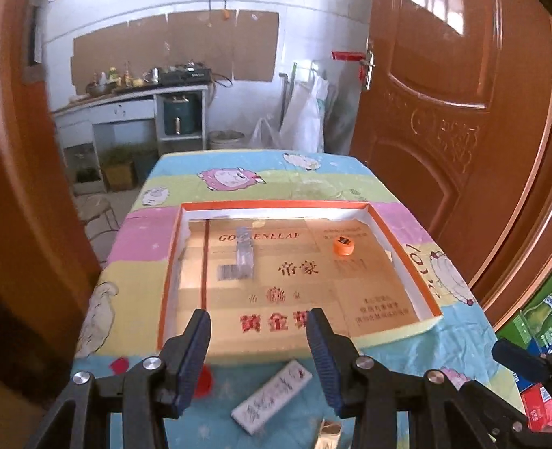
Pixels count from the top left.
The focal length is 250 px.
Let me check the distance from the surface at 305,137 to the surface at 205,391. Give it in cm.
About 144.5 centimetres apart.
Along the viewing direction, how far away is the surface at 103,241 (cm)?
It's roughly 118.6 centimetres from the lens.
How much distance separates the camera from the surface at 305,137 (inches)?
Estimated at 56.3 inches.
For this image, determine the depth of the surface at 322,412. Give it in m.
Maybe 0.165 metres.
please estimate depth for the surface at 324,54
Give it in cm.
Around 176.5 centimetres.
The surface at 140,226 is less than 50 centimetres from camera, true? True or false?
True
